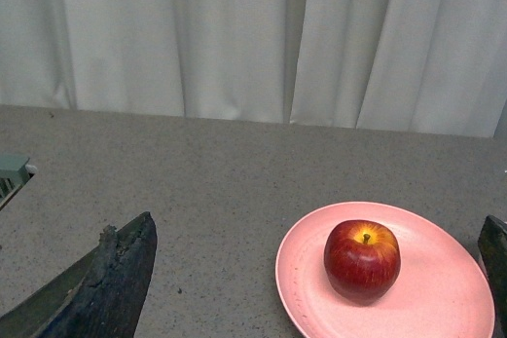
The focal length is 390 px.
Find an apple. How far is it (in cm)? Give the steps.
Position in the image: (362, 252)
Opposite edges: (362, 220), (362, 302)
Size in pixels = 302 - 220 = 82 px
Physical size ~ 8.1 cm
Distance from the camera = focal length * physical size / size in pixels = 390 * 8.1 / 82 = 38.5 cm
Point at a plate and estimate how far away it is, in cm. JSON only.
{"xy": [427, 330], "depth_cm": 38.4}
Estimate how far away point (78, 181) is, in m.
0.555
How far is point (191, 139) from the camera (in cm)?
66.4
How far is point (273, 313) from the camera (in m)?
0.395
